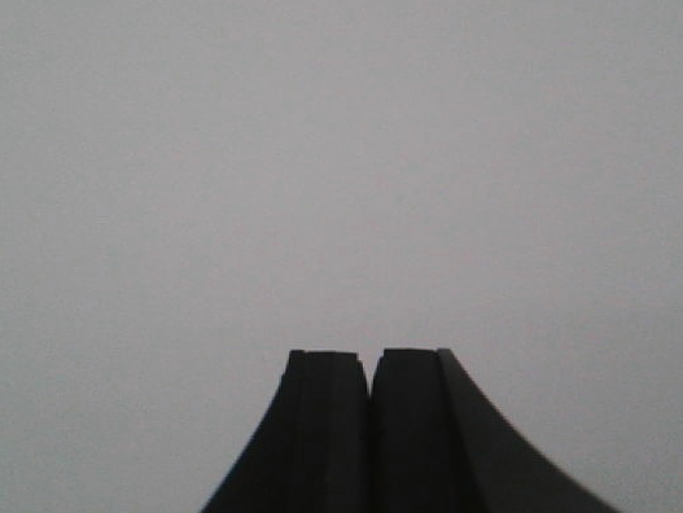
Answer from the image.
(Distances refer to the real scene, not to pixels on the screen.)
Straight-line distance, the spot at [380, 188] to the spot at [71, 188]: 26.5 centimeters.
The distance from the camera to the spot at [201, 93] is 55.1 centimeters.
The distance between the lens and the spot at [600, 385] is 55.4 centimeters.
The distance of the spot at [201, 93] from the spot at [600, 385] is about 42.6 centimeters.
From the lens, the spot at [530, 77] is about 54.0 centimeters away.
